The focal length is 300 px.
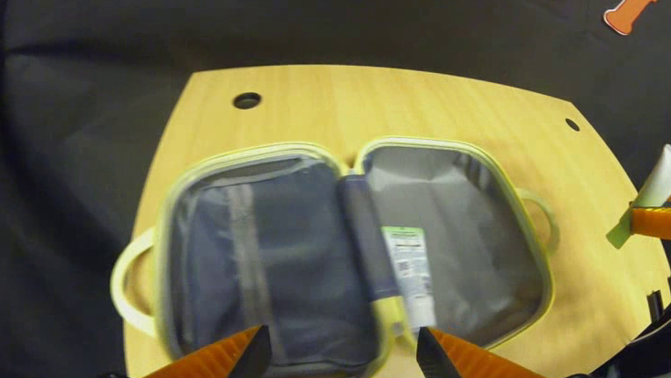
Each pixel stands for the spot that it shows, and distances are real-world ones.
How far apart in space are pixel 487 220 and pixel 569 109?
77.9 cm

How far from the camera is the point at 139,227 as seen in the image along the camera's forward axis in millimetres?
350

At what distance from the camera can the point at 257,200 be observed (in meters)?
0.37

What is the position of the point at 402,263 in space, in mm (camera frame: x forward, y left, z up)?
(344, -83, -104)

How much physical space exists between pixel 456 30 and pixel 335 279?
1.990ft

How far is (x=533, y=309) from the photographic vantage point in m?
0.28

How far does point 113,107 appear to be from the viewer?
0.52m

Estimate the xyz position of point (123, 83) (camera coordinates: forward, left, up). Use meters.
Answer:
(0.493, 0.479, 0.283)

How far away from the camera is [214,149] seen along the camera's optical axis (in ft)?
1.51

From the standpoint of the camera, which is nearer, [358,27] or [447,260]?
[447,260]

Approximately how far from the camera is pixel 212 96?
55.3 centimetres

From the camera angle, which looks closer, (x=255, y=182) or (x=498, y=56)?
(x=255, y=182)

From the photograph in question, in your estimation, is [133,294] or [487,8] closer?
[133,294]

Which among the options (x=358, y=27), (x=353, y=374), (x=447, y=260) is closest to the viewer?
(x=353, y=374)

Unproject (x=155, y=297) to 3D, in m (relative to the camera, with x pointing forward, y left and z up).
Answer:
(0.240, 0.187, -0.121)

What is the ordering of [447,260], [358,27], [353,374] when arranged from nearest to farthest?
[353,374]
[447,260]
[358,27]

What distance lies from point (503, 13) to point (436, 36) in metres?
0.17

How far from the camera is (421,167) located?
1.441ft

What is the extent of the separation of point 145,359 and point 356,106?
0.59 metres

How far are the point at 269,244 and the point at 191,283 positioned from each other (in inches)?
4.25

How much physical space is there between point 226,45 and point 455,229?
1.902 ft

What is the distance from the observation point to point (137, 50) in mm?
436

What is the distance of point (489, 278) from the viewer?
0.35 metres
